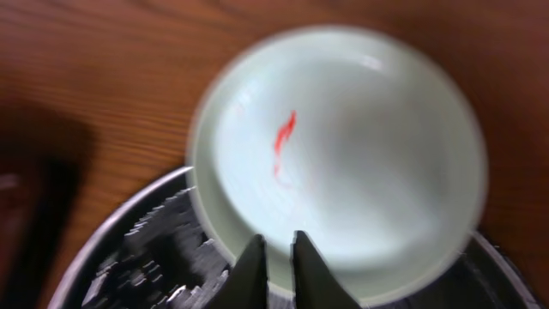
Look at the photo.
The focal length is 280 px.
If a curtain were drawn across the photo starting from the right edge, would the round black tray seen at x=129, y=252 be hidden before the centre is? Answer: no
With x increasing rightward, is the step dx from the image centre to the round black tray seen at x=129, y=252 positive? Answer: no
